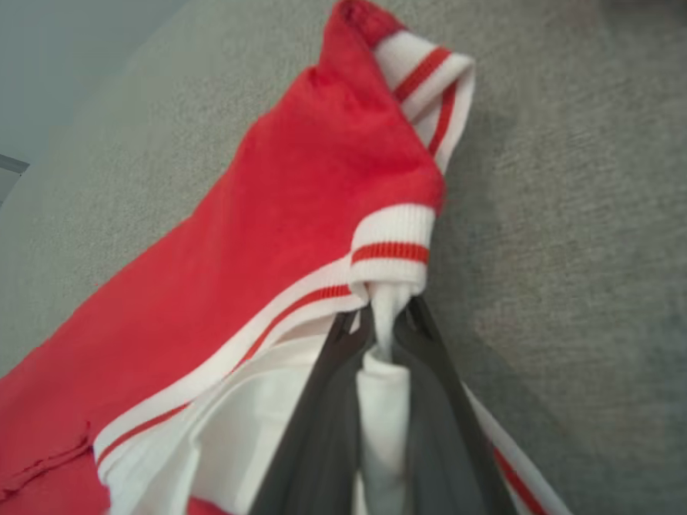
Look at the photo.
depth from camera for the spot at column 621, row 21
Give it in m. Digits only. 0.079
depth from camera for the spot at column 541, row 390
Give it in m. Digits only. 0.079
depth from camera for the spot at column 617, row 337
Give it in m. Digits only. 0.072
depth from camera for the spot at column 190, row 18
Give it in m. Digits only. 0.193
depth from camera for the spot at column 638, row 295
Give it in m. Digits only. 0.071
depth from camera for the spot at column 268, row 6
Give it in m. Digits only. 0.155
